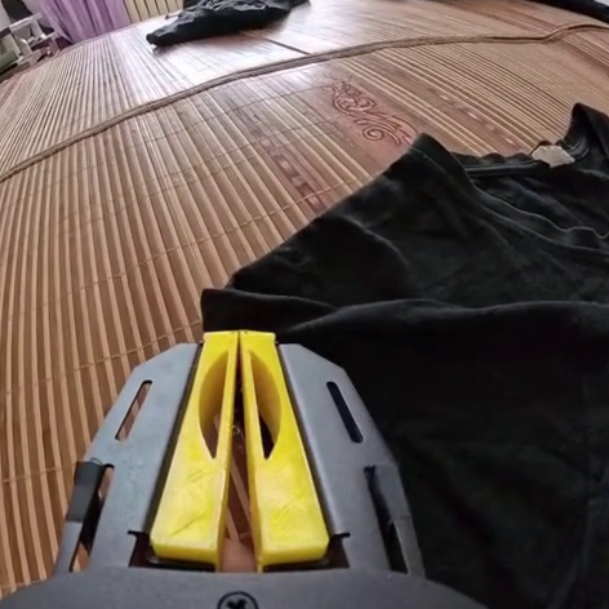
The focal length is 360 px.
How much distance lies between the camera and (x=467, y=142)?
1.258 ft

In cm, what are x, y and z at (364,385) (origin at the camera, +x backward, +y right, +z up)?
(-22.2, 3.8, -4.9)

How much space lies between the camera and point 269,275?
27.3 centimetres

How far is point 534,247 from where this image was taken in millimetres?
285

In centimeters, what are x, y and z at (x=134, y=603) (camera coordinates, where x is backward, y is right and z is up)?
(-3.9, -2.4, -4.5)

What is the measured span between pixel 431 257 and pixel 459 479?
16.7cm

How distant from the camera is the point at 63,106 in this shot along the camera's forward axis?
632mm

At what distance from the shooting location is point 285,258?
11.15 inches

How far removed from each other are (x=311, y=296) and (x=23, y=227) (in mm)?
371

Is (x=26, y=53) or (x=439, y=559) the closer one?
(x=439, y=559)

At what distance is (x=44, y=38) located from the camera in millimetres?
1873

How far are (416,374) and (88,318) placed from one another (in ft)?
0.855

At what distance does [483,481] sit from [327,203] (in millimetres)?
255

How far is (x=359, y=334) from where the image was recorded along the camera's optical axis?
23.9 centimetres

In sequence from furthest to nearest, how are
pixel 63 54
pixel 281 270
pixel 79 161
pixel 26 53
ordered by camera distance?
pixel 26 53 > pixel 63 54 > pixel 79 161 > pixel 281 270

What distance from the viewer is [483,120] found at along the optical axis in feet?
1.352

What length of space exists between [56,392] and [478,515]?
305mm

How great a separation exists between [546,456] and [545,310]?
0.104 m

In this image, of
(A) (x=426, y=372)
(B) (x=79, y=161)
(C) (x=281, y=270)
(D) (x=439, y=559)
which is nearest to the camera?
(D) (x=439, y=559)

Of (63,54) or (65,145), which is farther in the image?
(63,54)

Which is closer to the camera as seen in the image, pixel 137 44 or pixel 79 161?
pixel 79 161

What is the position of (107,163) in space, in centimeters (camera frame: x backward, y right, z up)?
(-41.4, -25.0, 19.3)

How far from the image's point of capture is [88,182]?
393 mm
